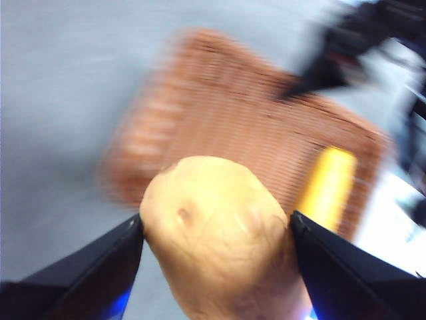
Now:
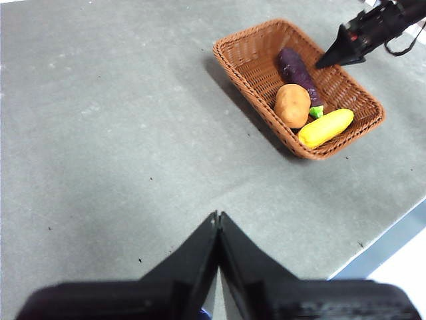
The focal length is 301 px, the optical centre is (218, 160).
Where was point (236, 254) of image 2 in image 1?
on the gripper
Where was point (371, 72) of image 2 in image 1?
[290, 54]
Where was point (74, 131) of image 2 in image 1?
out of view
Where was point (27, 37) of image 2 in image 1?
out of view
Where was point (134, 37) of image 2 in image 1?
out of view
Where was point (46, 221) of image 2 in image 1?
out of view
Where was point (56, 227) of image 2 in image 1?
out of view
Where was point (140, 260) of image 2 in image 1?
out of view
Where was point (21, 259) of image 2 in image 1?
out of view
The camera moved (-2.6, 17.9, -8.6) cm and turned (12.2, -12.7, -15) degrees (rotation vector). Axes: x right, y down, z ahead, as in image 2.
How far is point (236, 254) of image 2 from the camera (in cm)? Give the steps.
Same point in image 1: it moves with the camera, so can't triangulate
Estimated depth ~ 9.1 cm
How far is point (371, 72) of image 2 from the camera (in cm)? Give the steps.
Same point in image 1: (290, 54)
Lens distortion: small
Corrected for the turn = (290, 54) rotated by (-12.2, 12.7, 15) degrees = (379, 147)
Parallax in y = 147 - 72 = 75 px
Pixels from centre = 147 - 160 = -13 px
Depth = (focal length * move down - pixels from centre * move ahead) / parallax = (301 * 17.9 - (-13) * (-8.6)) / 75 = (5387.9 - 111.8) / 75 = 5276.1 / 75 = 70.3 cm
